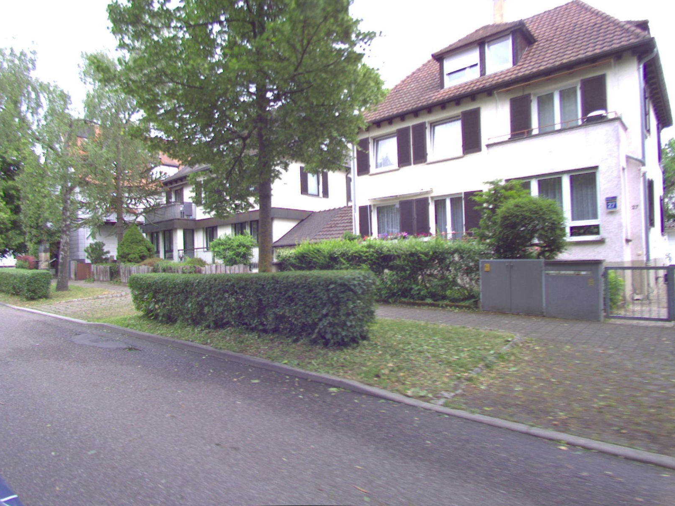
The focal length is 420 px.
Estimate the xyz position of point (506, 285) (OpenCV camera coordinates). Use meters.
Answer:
(3.55, 0.67, 9.13)

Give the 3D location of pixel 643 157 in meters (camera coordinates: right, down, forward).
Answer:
(8.44, -2.59, 12.26)

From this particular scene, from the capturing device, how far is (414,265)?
1072 cm

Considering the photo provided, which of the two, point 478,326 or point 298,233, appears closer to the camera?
point 478,326

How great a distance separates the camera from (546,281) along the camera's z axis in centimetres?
870

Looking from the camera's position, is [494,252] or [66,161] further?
[66,161]

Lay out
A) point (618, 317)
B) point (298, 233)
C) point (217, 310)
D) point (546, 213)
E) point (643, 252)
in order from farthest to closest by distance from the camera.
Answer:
point (298, 233)
point (643, 252)
point (546, 213)
point (618, 317)
point (217, 310)

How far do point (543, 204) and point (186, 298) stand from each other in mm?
7375

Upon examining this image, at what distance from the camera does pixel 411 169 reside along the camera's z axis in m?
16.5

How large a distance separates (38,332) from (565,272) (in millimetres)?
10759

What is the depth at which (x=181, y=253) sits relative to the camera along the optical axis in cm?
2515

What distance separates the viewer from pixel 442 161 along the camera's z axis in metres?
15.7

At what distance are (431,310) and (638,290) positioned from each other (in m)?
3.78

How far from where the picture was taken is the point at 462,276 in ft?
32.9

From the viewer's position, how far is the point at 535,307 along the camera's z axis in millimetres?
8789

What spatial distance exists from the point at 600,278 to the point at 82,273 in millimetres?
27893

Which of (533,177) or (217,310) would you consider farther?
(533,177)

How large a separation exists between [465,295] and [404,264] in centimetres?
265

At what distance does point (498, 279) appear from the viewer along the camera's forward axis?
30.3 ft

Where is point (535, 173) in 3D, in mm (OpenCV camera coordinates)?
(5691, -2240, 12545)

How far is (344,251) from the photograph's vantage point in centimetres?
1222

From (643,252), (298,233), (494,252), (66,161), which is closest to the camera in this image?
(494,252)

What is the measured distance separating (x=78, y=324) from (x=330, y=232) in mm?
12131
